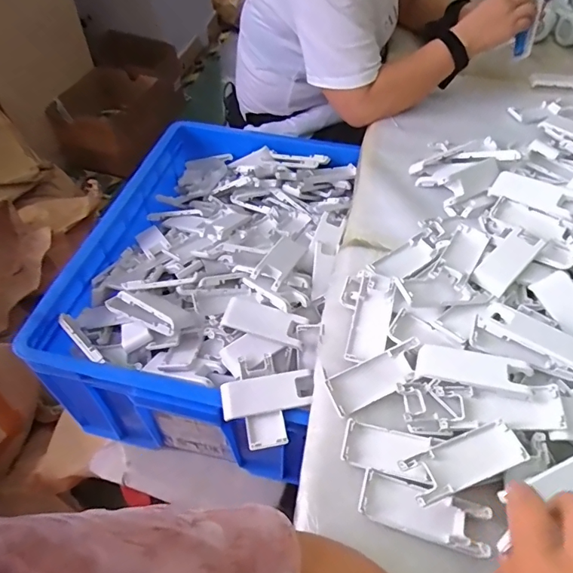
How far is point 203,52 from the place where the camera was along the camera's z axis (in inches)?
94.47

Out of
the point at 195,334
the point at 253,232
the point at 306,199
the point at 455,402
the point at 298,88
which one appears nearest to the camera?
the point at 455,402

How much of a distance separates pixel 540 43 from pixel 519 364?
84.8cm

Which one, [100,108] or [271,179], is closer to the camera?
[271,179]

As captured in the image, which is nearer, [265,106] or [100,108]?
[265,106]

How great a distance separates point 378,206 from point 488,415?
312 millimetres

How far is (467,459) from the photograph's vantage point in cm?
38.3

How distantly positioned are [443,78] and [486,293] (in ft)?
1.395

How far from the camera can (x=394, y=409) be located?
440 millimetres

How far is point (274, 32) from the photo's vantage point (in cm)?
80.9

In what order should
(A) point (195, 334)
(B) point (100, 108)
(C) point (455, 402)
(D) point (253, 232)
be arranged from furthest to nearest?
(B) point (100, 108) > (D) point (253, 232) > (A) point (195, 334) > (C) point (455, 402)

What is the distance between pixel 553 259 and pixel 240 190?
1.617 feet

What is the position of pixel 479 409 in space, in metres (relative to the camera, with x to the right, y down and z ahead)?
(0.176, 0.112, 0.413)

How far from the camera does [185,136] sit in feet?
2.685

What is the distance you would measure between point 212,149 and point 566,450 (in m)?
0.748

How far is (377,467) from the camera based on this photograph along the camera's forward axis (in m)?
0.396

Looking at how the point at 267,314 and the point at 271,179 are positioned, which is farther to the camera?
the point at 271,179

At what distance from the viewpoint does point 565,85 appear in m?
0.820

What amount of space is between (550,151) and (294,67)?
1.502 ft

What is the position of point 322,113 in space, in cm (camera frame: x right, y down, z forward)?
(7.1, -34.5, 89.8)

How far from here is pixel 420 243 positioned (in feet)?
1.829

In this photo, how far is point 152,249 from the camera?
0.666 meters

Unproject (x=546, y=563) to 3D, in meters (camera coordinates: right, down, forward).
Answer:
(0.139, 0.147, 0.240)
